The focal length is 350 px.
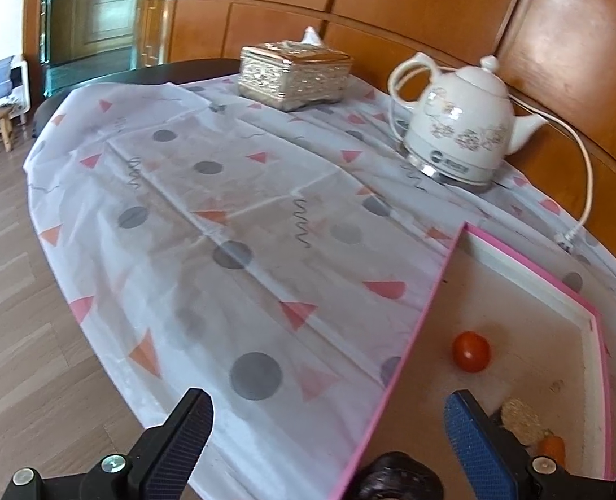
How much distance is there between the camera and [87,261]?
0.246m

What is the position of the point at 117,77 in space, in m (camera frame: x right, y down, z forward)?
(-0.393, -0.369, 0.577)

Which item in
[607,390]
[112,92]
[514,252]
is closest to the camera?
[607,390]

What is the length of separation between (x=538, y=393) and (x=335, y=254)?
0.209 meters

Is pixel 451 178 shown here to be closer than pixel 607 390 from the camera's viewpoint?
No

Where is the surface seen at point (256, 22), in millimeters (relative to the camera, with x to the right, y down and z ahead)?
(-148, -629, 797)

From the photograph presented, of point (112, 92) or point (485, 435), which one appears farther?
point (112, 92)

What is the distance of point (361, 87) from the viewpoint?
0.656 m

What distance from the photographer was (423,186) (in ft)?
1.363

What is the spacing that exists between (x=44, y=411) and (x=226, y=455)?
2.384 ft

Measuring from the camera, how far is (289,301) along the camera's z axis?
0.242 m

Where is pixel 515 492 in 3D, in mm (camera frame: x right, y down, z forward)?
(46, 52, 52)

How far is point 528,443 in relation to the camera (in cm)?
15.3

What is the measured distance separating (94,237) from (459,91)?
45.5cm

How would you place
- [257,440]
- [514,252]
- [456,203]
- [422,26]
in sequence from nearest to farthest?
[257,440], [514,252], [456,203], [422,26]

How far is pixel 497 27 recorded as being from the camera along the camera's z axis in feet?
1.442

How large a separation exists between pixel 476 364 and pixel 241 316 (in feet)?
0.536

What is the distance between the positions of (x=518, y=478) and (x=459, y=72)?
49.7 cm

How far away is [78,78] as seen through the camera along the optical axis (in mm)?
2303

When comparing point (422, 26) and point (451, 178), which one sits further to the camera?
point (422, 26)

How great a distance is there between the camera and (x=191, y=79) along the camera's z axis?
23.90 inches

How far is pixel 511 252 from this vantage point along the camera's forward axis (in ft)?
1.020

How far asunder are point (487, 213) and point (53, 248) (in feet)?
1.604
